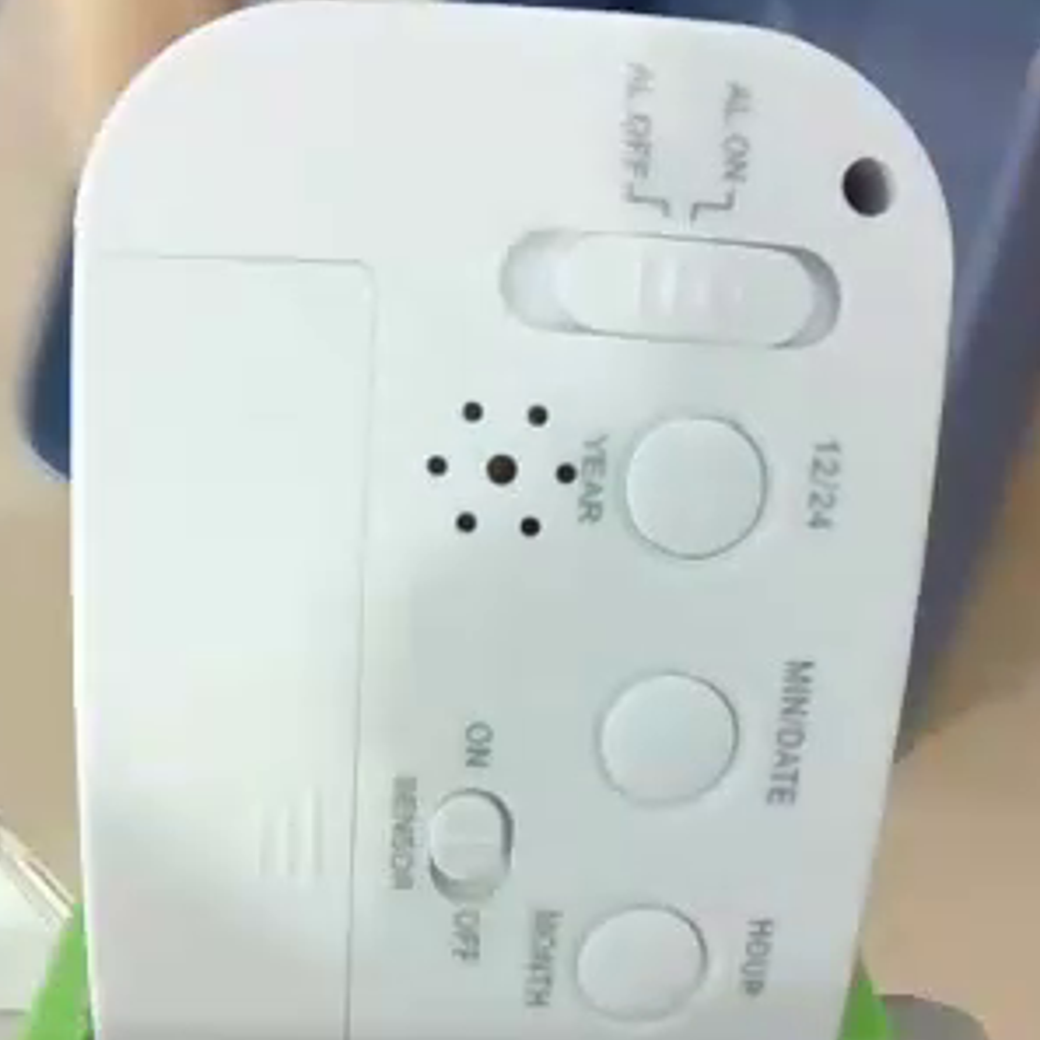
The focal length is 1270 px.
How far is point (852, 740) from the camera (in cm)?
9.8
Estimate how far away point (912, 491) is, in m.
0.094
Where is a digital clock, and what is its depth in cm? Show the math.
Location: (495, 576)
Edge pixels: (75, 681), (905, 681)
Apparent size = 905 - 75 = 830 px
True size ~ 6.7 cm
Depth = focal length * true size / apparent size = 1270 * 6.7 / 830 = 10.3 cm
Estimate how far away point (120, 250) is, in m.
0.091
